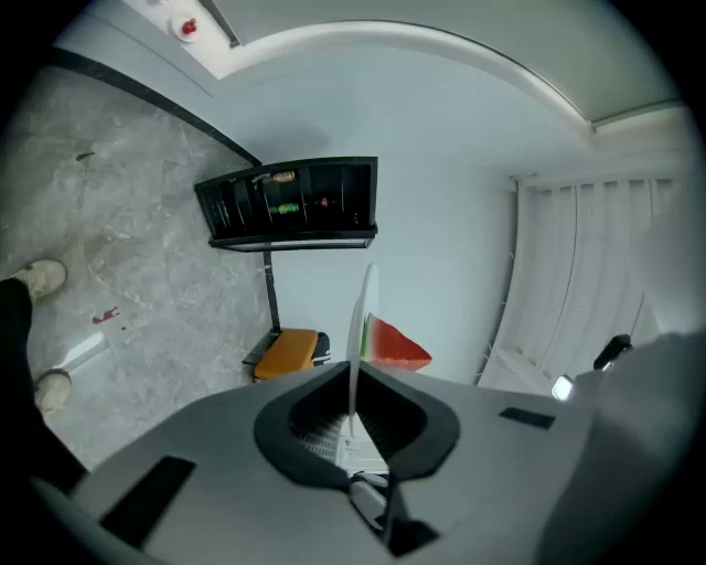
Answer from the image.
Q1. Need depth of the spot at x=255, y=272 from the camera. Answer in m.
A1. 1.435 meters from the camera.

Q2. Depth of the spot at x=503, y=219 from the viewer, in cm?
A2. 129.3 centimeters, roughly.

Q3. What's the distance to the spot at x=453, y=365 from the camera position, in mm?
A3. I'd estimate 1740 millimeters.

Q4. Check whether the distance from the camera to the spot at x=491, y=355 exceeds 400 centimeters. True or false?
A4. false

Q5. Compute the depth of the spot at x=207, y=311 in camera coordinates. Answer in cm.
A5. 87.4 centimeters from the camera.

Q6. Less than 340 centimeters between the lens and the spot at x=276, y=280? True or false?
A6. true

